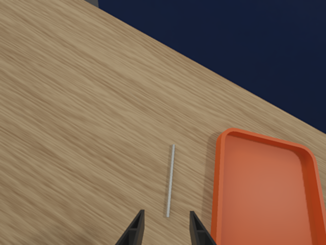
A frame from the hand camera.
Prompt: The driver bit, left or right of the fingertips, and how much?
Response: 0.003 metres to the right

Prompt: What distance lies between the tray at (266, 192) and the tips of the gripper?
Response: 0.144 metres

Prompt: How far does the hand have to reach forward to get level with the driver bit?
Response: 0.075 metres

